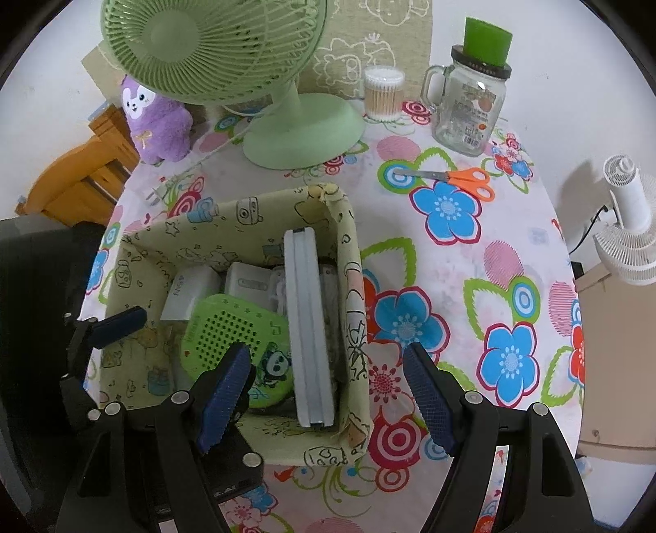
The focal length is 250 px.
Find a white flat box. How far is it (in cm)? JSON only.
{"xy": [308, 328], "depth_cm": 13.8}
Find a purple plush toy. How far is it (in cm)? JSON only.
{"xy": [160, 123], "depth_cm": 27.1}
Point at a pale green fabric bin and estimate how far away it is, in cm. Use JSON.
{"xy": [353, 295], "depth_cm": 12.4}
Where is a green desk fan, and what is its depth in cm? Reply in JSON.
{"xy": [299, 123], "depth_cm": 28.6}
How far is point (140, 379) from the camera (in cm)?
16.1
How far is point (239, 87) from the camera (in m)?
0.163
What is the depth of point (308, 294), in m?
0.145
